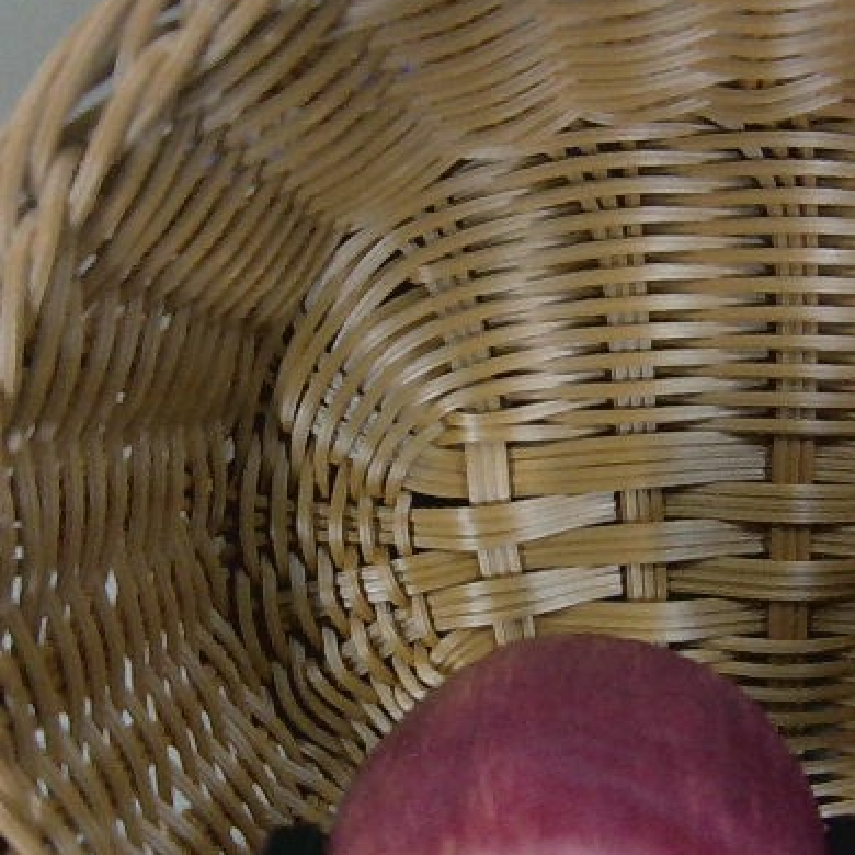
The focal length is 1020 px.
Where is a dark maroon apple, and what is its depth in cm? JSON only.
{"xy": [582, 838], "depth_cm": 10.9}
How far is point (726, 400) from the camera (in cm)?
20.7
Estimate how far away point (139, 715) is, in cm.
18.7
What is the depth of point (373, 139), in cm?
17.8
